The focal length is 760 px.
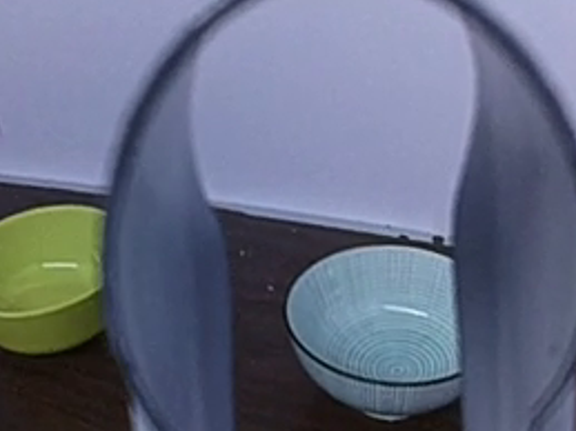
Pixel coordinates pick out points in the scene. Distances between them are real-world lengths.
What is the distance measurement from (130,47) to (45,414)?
0.287 meters

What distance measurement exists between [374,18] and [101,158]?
0.262m

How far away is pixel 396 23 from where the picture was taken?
48.8 centimetres

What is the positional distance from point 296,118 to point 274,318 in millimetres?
158

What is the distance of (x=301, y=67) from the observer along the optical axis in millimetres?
526

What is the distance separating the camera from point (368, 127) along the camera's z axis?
532 mm

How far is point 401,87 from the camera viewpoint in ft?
1.674

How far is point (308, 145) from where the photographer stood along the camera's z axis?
1.817 ft

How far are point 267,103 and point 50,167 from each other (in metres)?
0.218

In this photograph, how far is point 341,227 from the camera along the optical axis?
54.6 centimetres

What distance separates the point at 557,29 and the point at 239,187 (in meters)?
0.268

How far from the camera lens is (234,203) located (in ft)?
1.964

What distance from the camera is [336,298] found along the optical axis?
0.411 metres

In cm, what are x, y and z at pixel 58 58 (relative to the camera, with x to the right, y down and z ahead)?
(-18.4, -12.8, 58.4)

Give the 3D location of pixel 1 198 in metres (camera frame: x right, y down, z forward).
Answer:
(-0.241, -0.019, 0.606)

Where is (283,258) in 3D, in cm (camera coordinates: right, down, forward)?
(-0.3, 3.0, 51.8)

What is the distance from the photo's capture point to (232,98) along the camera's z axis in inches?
21.83
